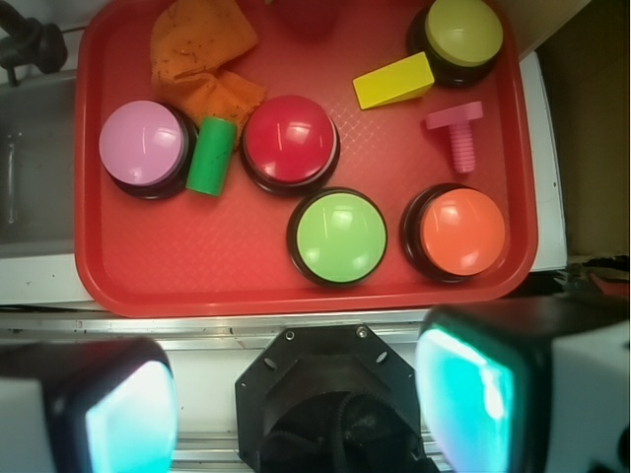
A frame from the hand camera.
Range to the point at (146, 303), in inches? A rough figure will do.
=> 11
Under 20 inches from the camera, the point at (61, 162)?
=> yep
Tell me the distance between the camera and the point at (498, 109). Report lengths in inches. A rough figure will do.
=> 12
Based on this photo, what's the distance between the point at (36, 231) and the point at (165, 161), in inches? A rough figure will do.
=> 6
What's the camera depth reading for the point at (48, 228), in inches? A rough figure will do.
=> 12
is the point at (165, 161) closer than 5 inches to the camera
=> nope
